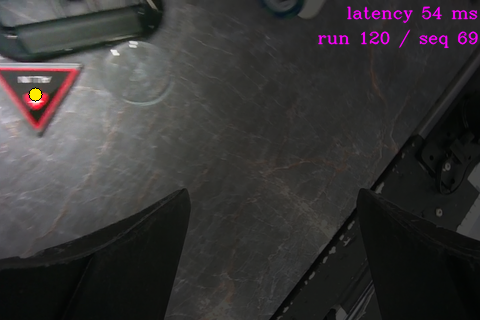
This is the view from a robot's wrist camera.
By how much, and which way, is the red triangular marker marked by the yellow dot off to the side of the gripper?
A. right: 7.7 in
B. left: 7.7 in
B
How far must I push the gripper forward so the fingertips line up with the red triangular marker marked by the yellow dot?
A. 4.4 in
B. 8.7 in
A
